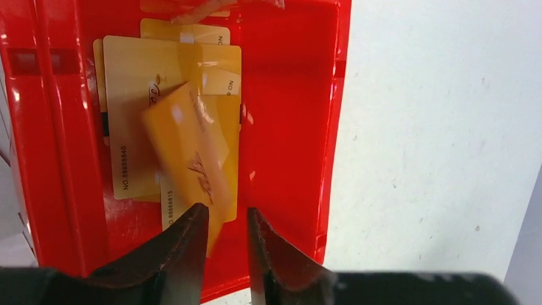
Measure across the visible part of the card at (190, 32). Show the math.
Actual size: about 5.2 cm
Endpoints: (140, 27), (229, 37)
Size in the image = sqrt((229 - 140)^2 + (37 - 27)^2) = 90 px
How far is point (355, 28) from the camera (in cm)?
24.3
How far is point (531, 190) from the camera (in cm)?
54.9
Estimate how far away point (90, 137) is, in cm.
9.8
